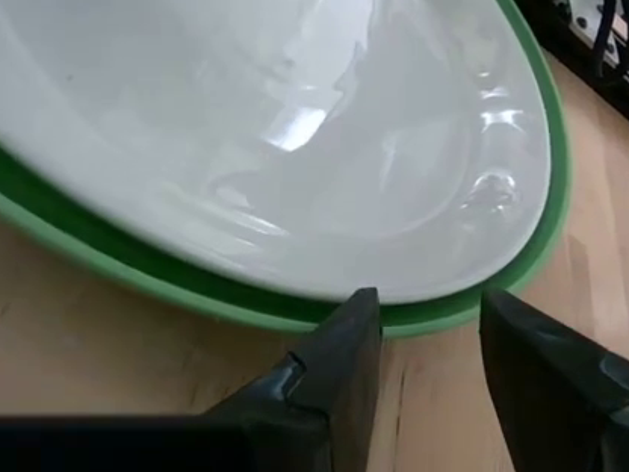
Looking at this photo, what's the depth of the surface at (381, 437), in inches? Digits only.
=> 5.4
Distance between the surface at (156, 304) and the surface at (381, 437) please
(in inches) Digits only.
=> 2.8
What's the distance from my viewpoint to the surface at (557, 374), in inches? Digits only.
=> 2.5
For my depth test, please say which of the surface at (336, 120) and the surface at (154, 306) is the farther object.
=> surface at (336, 120)
Guess how far the surface at (301, 129) is from the lens. (in inches) Digits only.
=> 6.5
please estimate depth for the surface at (156, 304)
(in inches) Digits only.
=> 4.9
